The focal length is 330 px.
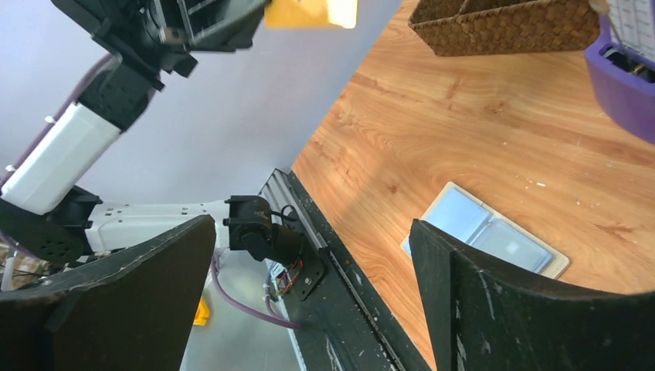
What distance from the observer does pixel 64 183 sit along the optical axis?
0.402m

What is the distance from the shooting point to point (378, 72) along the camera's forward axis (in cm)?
67.3

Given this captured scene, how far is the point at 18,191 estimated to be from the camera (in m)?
0.394

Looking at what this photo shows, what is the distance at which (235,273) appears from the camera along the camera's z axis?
776 mm

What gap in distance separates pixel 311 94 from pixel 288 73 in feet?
0.249

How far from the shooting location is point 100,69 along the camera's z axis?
34.9 cm

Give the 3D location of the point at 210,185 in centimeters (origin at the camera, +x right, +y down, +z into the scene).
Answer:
(-28.3, 0.4, 82.5)

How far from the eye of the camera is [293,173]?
77.8 centimetres

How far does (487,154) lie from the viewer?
390 mm

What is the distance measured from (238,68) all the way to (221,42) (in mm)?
470

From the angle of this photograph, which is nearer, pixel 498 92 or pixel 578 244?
pixel 578 244

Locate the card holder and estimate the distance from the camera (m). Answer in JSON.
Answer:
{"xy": [483, 232], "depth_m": 0.343}

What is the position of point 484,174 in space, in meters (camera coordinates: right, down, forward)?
(0.185, -0.011, 0.380)

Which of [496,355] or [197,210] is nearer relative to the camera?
[496,355]

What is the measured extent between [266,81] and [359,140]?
283mm

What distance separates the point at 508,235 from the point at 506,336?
28.9 centimetres

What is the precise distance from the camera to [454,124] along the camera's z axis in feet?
1.481

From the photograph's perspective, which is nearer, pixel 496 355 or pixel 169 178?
pixel 496 355
